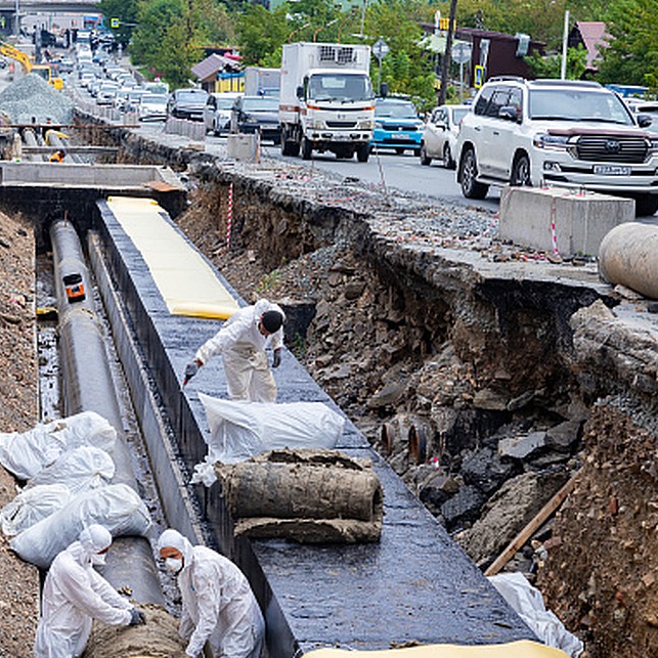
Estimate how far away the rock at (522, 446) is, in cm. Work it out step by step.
Opposite edges: (497, 453), (546, 442)
Real size ≈ 39.1 cm
Size in pixels = √((546 - 497)² + (453 - 442)²) = 50 px
Focal length ≈ 1320 px
Distance from the camera = focal length · real size / size in pixels = 1320 · 39.1 / 50 = 1032.2 cm
